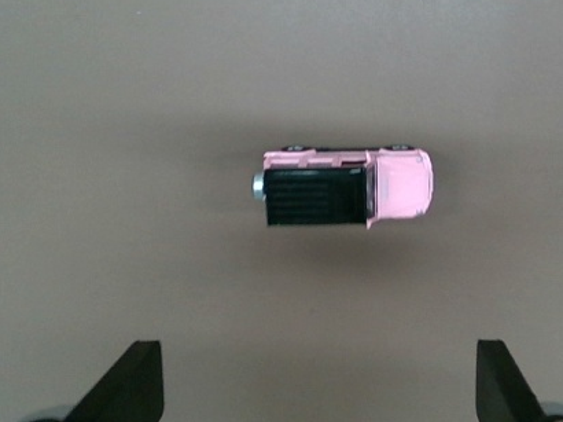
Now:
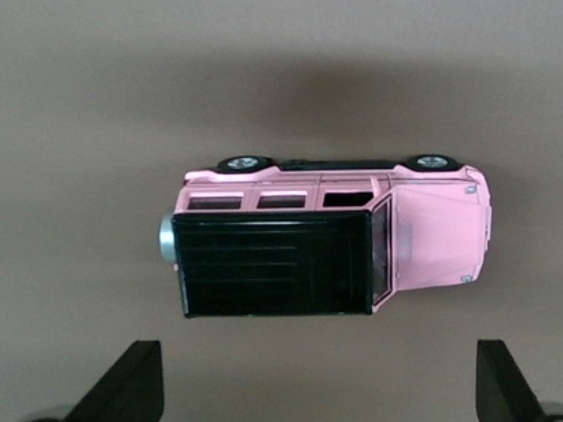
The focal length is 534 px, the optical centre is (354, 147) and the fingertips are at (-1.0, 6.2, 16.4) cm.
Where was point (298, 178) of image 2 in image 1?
[326, 154]
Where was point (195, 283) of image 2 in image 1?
[274, 206]
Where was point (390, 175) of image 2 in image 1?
[376, 153]
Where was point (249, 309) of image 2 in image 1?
[302, 221]
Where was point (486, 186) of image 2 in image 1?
[429, 159]
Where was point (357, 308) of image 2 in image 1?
[359, 220]
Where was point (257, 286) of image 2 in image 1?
[306, 208]
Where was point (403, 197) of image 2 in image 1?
[382, 163]
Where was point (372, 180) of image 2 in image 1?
[367, 154]
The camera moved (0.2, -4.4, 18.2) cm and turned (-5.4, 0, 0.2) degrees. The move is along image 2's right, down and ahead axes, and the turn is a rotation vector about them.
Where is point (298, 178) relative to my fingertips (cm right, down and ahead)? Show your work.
In image 1: (326, 154)
Lens distortion: small
Corrected for the turn = (326, 154) rotated by (5.4, 0, -0.2) degrees = (326, 104)
Shift in y = 104 − 178 = -74 px
Pixels from centre = 104 − 147 = -43 px
Depth = (focal length × move down − pixels from centre × move ahead) / shift = (534 × (-4.4) − (-43) × 18.2) / (-74) = (-2349.6 − (-782.6)) / (-74) = -1567 / (-74) = 21.2 cm
Right of the camera = (x − centre x) × depth / focal length = (298 − 354) × 21.2 / 534 = -2.2 cm
Down from the camera = (y − centre y) × depth / focal length = (178 − 147) × 21.2 / 534 = 1.2 cm
From the fingertips = (right, down, depth) − fingertips = (-2.2, 1.2, 21.2) − (-1.0, 6.2, 16.4) = (-1.2, -5.0, 4.8) cm
Between the fingers? no
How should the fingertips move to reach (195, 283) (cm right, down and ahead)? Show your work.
In image 1: (274, 206)
Lens distortion: small
Corrected for the turn = (274, 206) rotated by (5.4, 0, -0.2) degrees = (275, 156)
Shift in y = 156 − 283 = -127 px
Pixels from centre = 156 − 147 = 9 px
Depth = (focal length × move down − pixels from centre × move ahead) / shift = (534 × (-4.4) − 9 × 18.2) / (-127) = (-2349.6 − 163.8) / (-127) = -2513.4 / (-127) = 19.8 cm
Right of the camera = (x − centre x) × depth / focal length = (195 − 354) × 19.8 / 534 = -5.9 cm
Down from the camera = (y − centre y) × depth / focal length = (283 − 147) × 19.8 / 534 = 5.0 cm
From the fingertips = (right, down, depth) − fingertips = (-5.9, 5.0, 19.8) − (-1.0, 6.2, 16.4) = (-4.9, -1.2, 3.4) cm
Between the fingers? no
